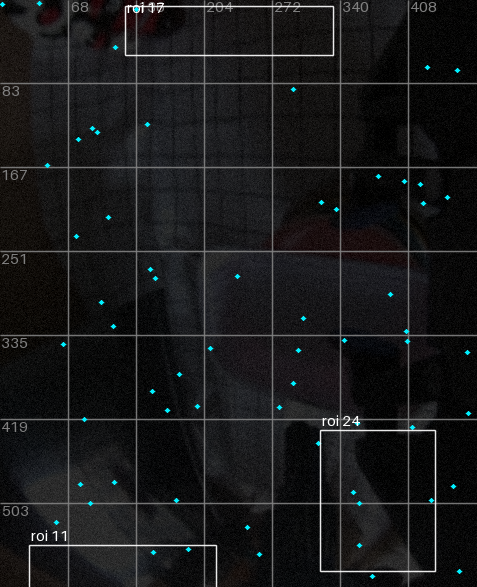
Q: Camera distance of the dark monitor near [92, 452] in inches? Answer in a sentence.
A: The z-distance from the camera to the dark monitor near [92, 452] is 15.3 inches.
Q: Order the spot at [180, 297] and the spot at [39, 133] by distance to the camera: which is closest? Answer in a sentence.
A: Looking at the spot at [180, 297] and the spot at [39, 133], the camera sits closer to the spot at [39, 133].
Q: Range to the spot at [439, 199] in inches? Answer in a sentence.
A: The spot at [439, 199] lies at roughly 2.1 inches from the camera.
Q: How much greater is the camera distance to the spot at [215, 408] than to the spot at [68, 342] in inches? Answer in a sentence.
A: Seen from the camera, the spot at [215, 408] lies further off than the spot at [68, 342] by about 9.9 inches.
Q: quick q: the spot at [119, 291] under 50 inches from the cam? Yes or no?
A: Yes.
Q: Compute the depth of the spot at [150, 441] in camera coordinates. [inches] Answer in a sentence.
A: The distance from the camera to the spot at [150, 441] is 18.6 inches.
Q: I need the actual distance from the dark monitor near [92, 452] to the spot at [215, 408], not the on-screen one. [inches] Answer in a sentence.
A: From the dark monitor near [92, 452] to the spot at [215, 408] it is 9.8 inches.
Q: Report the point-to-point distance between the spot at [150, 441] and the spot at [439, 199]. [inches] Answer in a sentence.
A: The segment joining the spot at [150, 441] and the spot at [439, 199] has a length of 20.5 inches.
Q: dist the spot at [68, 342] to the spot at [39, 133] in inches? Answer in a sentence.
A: The distance from the spot at [68, 342] to the spot at [39, 133] is 10.6 inches.
